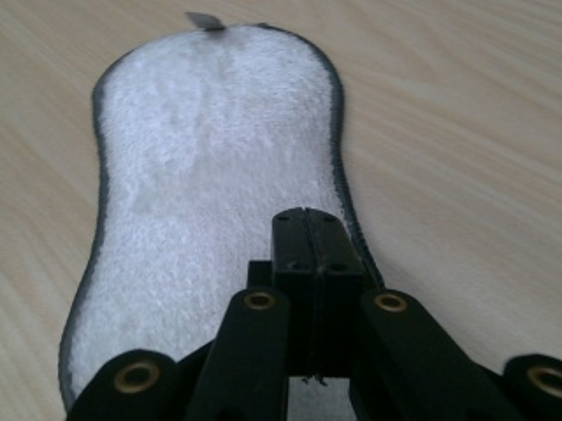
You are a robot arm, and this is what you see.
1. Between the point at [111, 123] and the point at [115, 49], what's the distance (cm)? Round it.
~5 cm
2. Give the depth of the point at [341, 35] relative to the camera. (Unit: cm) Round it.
~18 cm
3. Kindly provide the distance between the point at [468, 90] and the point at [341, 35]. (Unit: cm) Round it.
~6 cm
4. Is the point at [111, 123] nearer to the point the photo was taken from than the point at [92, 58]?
Yep
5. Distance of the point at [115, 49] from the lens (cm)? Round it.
~18 cm
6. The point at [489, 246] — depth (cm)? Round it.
~13 cm
